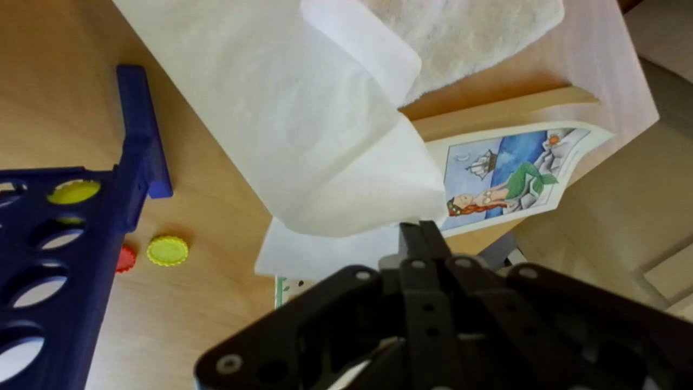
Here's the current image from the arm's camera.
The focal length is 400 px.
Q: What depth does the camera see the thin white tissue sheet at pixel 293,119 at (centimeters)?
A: 16.4 centimeters
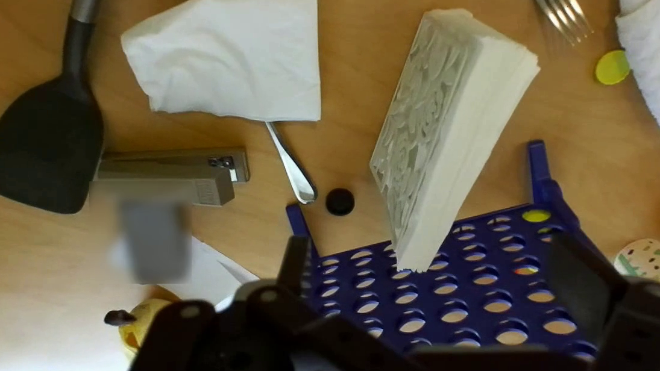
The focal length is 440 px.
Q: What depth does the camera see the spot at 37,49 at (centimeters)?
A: 40.2 centimeters
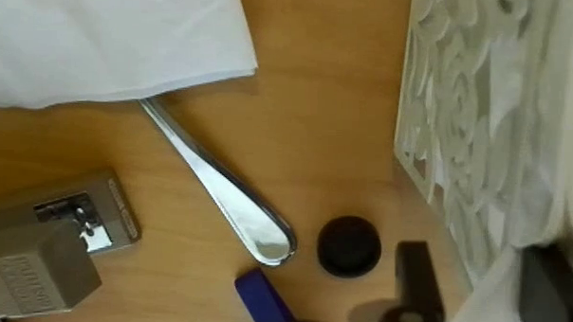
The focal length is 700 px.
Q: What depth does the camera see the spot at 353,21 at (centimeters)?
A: 29.5 centimeters
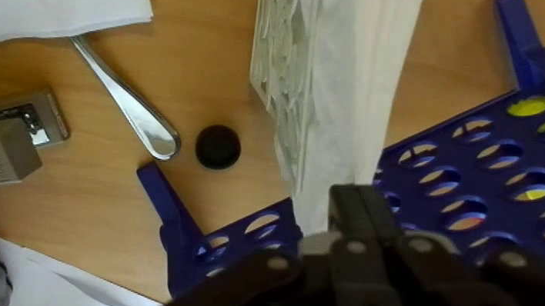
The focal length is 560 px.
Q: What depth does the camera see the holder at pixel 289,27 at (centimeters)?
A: 24.7 centimeters
